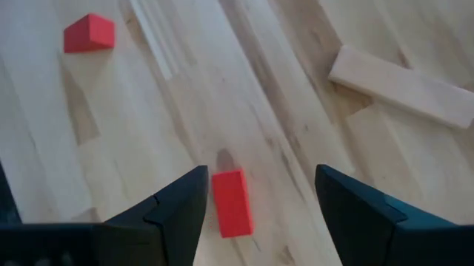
| estimated 3D distance, the flat tan plank at pixel (x=404, y=87) to the red block at pixel (x=231, y=201) (m) | 0.19 |
| true length of the red block (m) | 0.06 |
| object width the red block (m) | 0.03 |
